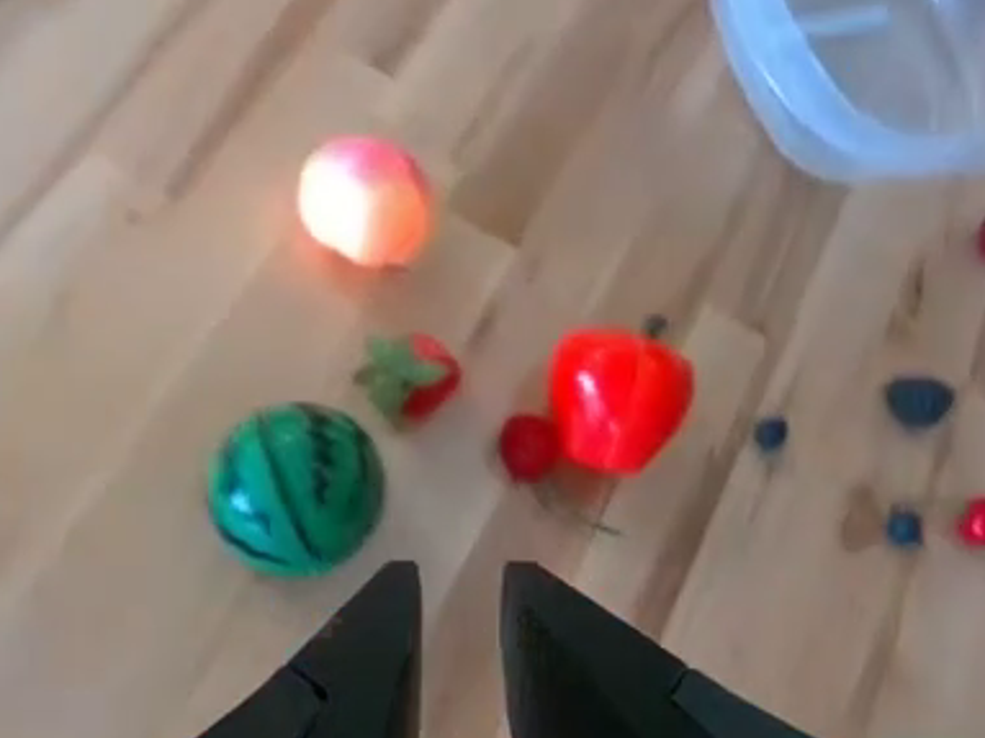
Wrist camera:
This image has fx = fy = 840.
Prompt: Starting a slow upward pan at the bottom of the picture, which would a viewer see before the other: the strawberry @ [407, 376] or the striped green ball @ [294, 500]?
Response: the striped green ball

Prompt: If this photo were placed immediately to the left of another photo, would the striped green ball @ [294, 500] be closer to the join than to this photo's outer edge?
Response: no

